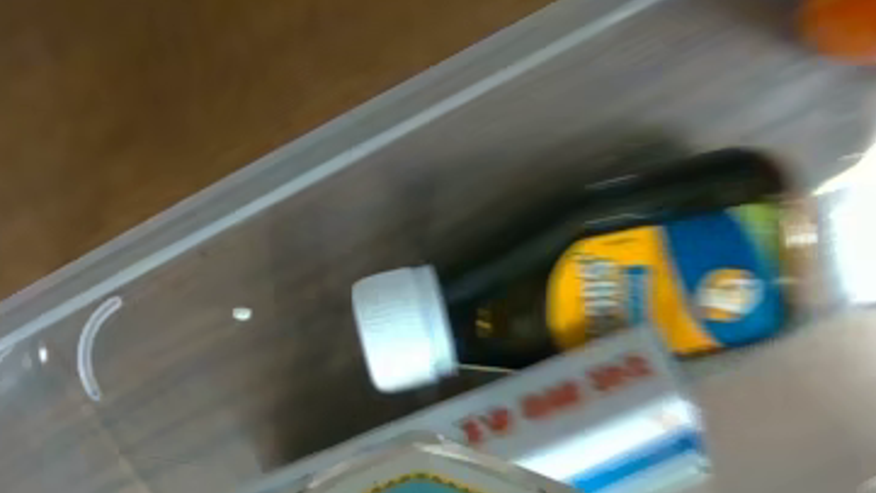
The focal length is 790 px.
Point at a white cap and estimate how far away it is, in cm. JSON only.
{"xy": [399, 307], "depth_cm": 19.4}
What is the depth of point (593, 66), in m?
0.211
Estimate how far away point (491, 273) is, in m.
0.198
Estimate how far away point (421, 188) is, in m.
0.217
